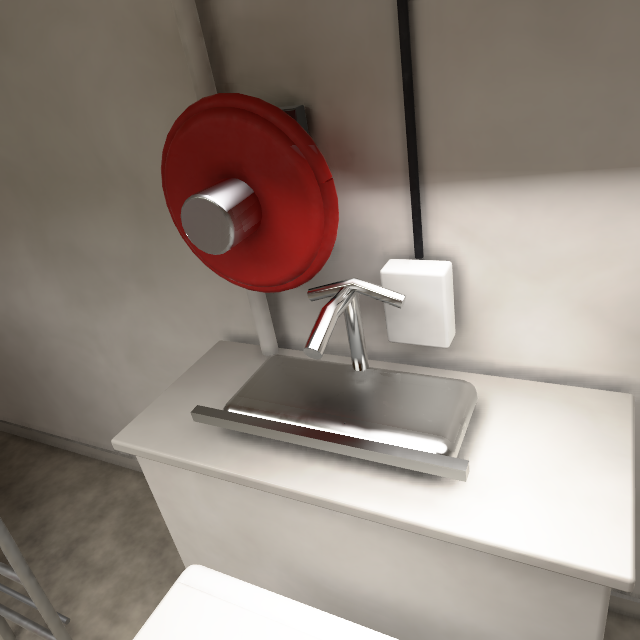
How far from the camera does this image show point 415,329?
140.7 centimetres

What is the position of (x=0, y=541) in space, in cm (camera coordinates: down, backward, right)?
(60.5, -147.1, -87.3)

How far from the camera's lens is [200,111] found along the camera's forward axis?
118.0cm

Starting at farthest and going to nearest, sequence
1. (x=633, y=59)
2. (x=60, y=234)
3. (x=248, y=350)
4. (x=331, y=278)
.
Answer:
(x=60, y=234)
(x=248, y=350)
(x=331, y=278)
(x=633, y=59)

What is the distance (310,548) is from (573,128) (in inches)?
45.00

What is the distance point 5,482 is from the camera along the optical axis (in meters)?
2.777

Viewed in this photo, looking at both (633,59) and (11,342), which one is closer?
(633,59)

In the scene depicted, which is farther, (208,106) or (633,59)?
(208,106)

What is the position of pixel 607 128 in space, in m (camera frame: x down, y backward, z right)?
(-0.383, -1.077, 0.576)

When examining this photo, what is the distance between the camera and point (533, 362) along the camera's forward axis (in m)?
1.417

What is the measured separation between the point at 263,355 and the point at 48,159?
1.006 metres

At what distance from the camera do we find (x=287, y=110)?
4.255 ft

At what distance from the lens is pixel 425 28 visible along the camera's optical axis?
44.48 inches

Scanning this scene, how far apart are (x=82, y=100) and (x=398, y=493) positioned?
4.781 ft

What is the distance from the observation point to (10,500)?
2653 millimetres

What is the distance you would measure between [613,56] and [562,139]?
0.168 m

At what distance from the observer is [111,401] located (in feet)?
8.143

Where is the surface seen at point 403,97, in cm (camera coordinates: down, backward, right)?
(-50.5, -122.1, 18.9)

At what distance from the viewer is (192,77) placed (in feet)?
4.380

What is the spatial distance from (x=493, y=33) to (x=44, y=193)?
160.1cm

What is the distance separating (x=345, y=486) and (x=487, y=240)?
0.671 metres

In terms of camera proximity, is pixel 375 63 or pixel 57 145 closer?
pixel 375 63

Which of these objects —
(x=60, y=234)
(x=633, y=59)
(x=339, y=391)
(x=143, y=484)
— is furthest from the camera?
(x=143, y=484)
